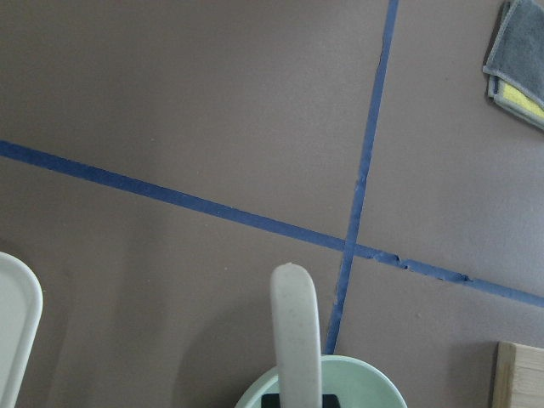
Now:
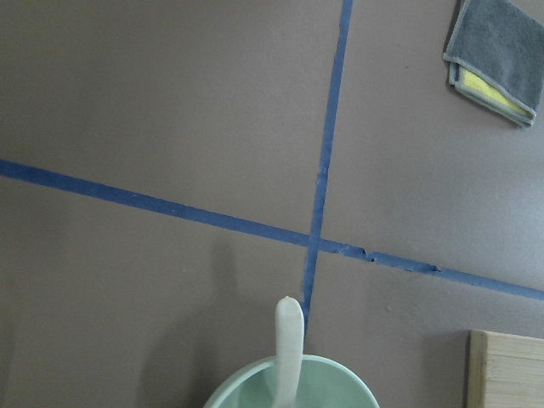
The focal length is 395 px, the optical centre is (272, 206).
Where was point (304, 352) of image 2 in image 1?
[333, 353]
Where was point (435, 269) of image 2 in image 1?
[467, 279]
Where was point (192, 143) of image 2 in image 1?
[238, 148]
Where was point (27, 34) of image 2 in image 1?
[92, 41]
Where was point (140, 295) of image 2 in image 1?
[186, 290]
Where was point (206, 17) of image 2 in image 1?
[255, 27]
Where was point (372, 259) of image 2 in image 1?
[406, 266]
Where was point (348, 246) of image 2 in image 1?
[382, 253]
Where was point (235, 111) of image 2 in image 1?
[279, 119]
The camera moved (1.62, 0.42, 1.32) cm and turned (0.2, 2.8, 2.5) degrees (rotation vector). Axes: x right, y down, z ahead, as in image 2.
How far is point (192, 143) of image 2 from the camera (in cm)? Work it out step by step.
Same point in image 1: (238, 148)
Lens distortion: small
Without the rotation = (238, 148) rotated by (-0.2, -2.8, -2.5) degrees = (216, 151)
Disparity in x = 216 - 192 = 24 px
Pixels from centre = 216 - 272 = -56 px
Depth = (focal length * move right - pixels from centre * move ahead) / disparity = (395 * 1.62 - (-56) * 1.32) / 24 = (639.9 - (-73.92)) / 24 = 713.82 / 24 = 29.7 cm
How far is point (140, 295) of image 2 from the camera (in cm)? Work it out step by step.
Same point in image 1: (186, 290)
Lens distortion: small
Without the rotation = (186, 290) rotated by (-0.2, -2.8, -2.5) degrees = (169, 297)
Disparity in x = 169 - 140 = 29 px
Pixels from centre = 169 - 272 = -103 px
Depth = (focal length * move right - pixels from centre * move ahead) / disparity = (395 * 1.62 - (-103) * 1.32) / 29 = (639.9 - (-135.96)) / 29 = 775.86 / 29 = 26.8 cm
